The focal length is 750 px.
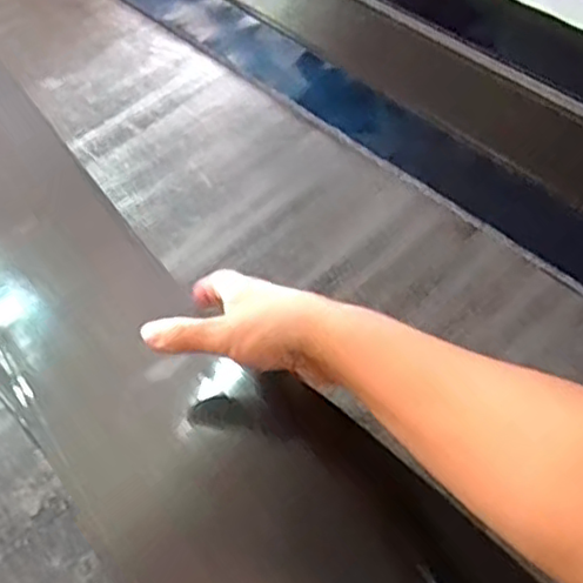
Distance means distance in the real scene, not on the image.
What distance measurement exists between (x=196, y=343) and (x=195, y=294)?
101mm

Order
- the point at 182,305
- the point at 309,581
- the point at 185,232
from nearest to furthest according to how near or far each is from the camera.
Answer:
the point at 309,581
the point at 182,305
the point at 185,232

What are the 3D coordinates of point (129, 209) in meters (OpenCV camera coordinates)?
(-0.137, -0.069, 0.637)

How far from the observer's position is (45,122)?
707mm

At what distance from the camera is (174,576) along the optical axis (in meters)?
0.41

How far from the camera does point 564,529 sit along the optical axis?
305mm

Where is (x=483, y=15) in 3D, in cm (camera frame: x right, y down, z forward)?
(21.2, -30.3, 81.0)

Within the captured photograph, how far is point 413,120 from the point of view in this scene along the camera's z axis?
683 mm

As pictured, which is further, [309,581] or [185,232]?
[185,232]

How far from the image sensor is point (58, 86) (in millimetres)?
747

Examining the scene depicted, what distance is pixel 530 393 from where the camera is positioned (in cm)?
33.5

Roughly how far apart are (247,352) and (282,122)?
13.23 inches

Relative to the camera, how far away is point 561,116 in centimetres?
69.5

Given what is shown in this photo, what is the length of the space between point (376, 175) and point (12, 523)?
39.1cm

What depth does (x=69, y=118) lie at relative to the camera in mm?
715

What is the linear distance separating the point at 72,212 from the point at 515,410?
0.42 m

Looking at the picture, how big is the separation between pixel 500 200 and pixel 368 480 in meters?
0.29

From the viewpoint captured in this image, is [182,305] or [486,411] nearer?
[486,411]

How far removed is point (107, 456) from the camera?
0.46 m

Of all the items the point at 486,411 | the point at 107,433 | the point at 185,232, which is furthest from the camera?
the point at 185,232

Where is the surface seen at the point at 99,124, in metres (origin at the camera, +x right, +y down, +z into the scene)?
(-0.182, -0.159, 0.710)

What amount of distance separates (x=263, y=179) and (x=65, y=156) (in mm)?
180

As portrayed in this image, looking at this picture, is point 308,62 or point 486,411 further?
point 308,62
